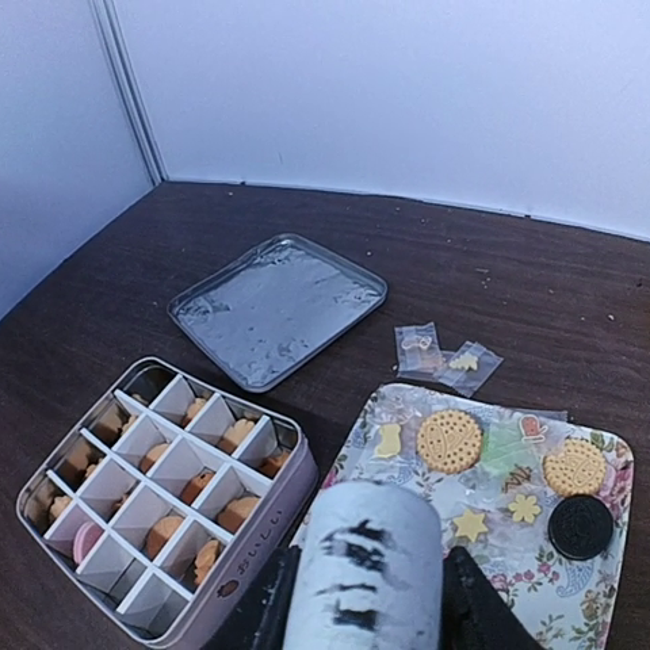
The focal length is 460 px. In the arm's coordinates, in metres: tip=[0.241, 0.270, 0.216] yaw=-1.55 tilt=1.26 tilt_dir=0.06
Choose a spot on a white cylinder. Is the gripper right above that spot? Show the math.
White cylinder: at (370, 578)
Going straight down, the gripper lands at: (370, 567)
Offset right in the image: about 0.004 m
Offset up in the image: about -0.012 m
Image right, in the arm's axes = (cos(yaw), sin(yaw)) = (cos(-1.55), sin(-1.55)) = (0.021, -1.000)
Image up, in the arm's axes = (-sin(yaw), cos(yaw)) = (1.000, 0.021)
Move = offset right * image right + offset up * image up = 0.004 * (0.021, -1.000) + (-0.012) * (1.000, 0.021) = (-0.012, -0.004) m
Goal = tip + move = (0.241, 0.270) + (-0.012, -0.004) = (0.229, 0.266) m
Distance to move = sqrt((-0.012)^2 + (-0.004)^2) = 0.013 m
Lined up (within 0.02 m)? 0.013 < 0.02, so yes
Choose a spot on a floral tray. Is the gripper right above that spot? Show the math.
Floral tray: at (562, 599)
Going straight down, the gripper lands at: (370, 567)
Offset right in the image: about 0.097 m
Offset up in the image: about 0.027 m (measured in the arm's xy plane; from this camera angle, the point appears below the landing spot)
Image right, in the arm's axes = (cos(yaw), sin(yaw)) = (cos(-1.55), sin(-1.55)) = (0.021, -1.000)
Image up, in the arm's axes = (-sin(yaw), cos(yaw)) = (1.000, 0.021)
Move = offset right * image right + offset up * image up = 0.097 * (0.021, -1.000) + 0.027 * (1.000, 0.021) = (0.029, -0.096) m
Goal = tip + move = (0.241, 0.270) + (0.029, -0.096) = (0.270, 0.174) m
Distance to move = sqrt(0.029^2 + (-0.096)^2) = 0.100 m
Lined up (within 0.02 m)? 0.100 >= 0.02, so no
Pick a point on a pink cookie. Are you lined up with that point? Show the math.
Pink cookie: at (90, 531)
Going straight down, the gripper lands at: (370, 567)
Offset right in the image: about -0.221 m
Offset up in the image: about 0.067 m
Image right, in the arm's axes = (cos(yaw), sin(yaw)) = (cos(-1.55), sin(-1.55)) = (0.021, -1.000)
Image up, in the arm's axes = (-sin(yaw), cos(yaw)) = (1.000, 0.021)
Move = offset right * image right + offset up * image up = -0.221 * (0.021, -1.000) + 0.067 * (1.000, 0.021) = (0.062, 0.222) m
Goal = tip + move = (0.241, 0.270) + (0.062, 0.222) = (0.303, 0.492) m
Distance to move = sqrt(0.062^2 + 0.222^2) = 0.230 m
Lined up (within 0.02 m)? 0.230 >= 0.02, so no
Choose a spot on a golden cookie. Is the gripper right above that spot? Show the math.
Golden cookie: at (451, 434)
Going straight down, the gripper lands at: (370, 567)
Offset right in the image: about 0.036 m
Offset up in the image: about 0.154 m
Image right, in the arm's axes = (cos(yaw), sin(yaw)) = (cos(-1.55), sin(-1.55)) = (0.021, -1.000)
Image up, in the arm's axes = (-sin(yaw), cos(yaw)) = (1.000, 0.021)
Move = offset right * image right + offset up * image up = 0.036 * (0.021, -1.000) + 0.154 * (1.000, 0.021) = (0.155, -0.033) m
Goal = tip + move = (0.241, 0.270) + (0.155, -0.033) = (0.396, 0.237) m
Distance to move = sqrt(0.155^2 + (-0.033)^2) = 0.158 m
Lined up (within 0.02 m)? 0.158 >= 0.02, so no
